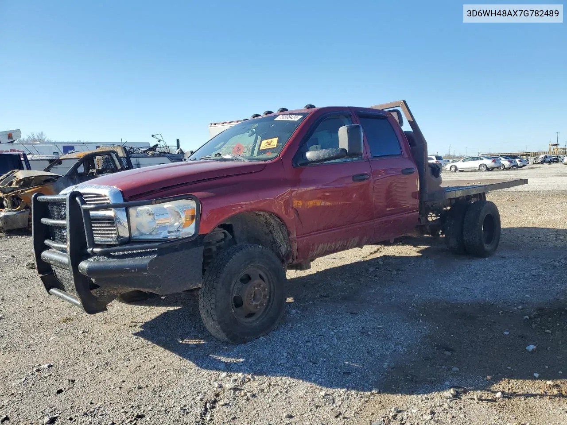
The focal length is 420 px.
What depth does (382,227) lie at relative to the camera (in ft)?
15.2

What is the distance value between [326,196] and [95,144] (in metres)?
21.5

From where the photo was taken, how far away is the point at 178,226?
2961 mm

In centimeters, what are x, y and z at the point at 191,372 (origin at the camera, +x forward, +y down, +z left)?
(296, 113, 65)

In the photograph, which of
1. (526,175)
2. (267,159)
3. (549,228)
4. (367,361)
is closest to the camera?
(367,361)

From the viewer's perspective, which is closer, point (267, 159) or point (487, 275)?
point (267, 159)

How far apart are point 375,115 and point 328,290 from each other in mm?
2097

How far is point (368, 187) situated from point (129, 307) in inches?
111

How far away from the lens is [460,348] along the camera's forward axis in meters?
3.24

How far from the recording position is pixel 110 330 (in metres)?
3.79

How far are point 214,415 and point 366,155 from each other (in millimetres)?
2985

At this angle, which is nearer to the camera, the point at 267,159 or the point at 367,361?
the point at 367,361

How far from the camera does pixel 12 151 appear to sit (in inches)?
540

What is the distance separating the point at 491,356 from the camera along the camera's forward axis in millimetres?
3090

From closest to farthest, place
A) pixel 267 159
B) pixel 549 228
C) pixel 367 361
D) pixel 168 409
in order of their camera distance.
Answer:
pixel 168 409, pixel 367 361, pixel 267 159, pixel 549 228

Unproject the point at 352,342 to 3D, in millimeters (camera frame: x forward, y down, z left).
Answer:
(3379, 1049, -556)

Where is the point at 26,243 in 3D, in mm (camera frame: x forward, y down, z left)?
(8812, 657, 5401)

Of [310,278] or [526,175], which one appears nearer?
[310,278]

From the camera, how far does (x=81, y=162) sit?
9.84m

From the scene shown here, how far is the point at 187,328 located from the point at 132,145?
20.9 m

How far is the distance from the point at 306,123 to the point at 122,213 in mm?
1974

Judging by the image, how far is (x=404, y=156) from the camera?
4.95 meters

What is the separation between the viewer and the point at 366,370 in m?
2.96
